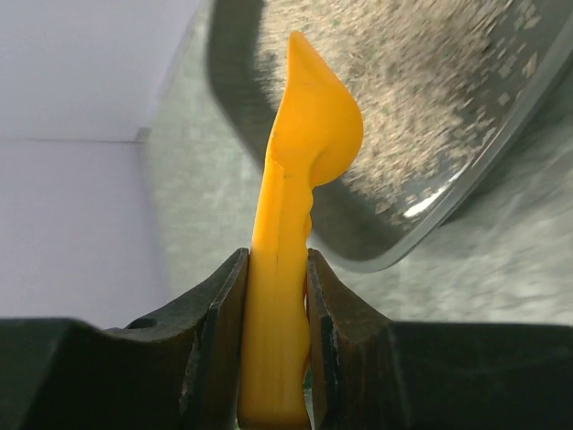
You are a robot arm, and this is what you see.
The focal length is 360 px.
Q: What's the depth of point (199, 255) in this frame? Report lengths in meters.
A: 0.664 meters
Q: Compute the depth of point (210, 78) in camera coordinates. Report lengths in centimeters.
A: 42.9 centimeters
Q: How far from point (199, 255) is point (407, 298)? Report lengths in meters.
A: 0.451 meters
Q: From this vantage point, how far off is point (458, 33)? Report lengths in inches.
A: 9.4 inches
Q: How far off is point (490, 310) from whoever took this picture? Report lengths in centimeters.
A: 24.1 centimeters
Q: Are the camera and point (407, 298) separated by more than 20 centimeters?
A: yes
